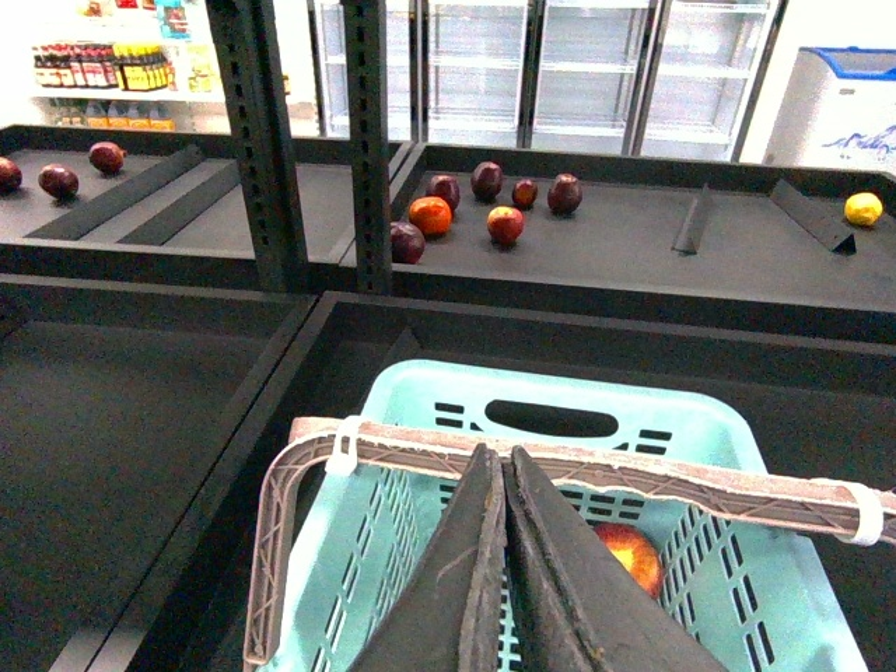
- I need the width of the apple @ (506, 223).
- 2.8 in
- farther from camera: the basket or the yellow lemon?
- the yellow lemon
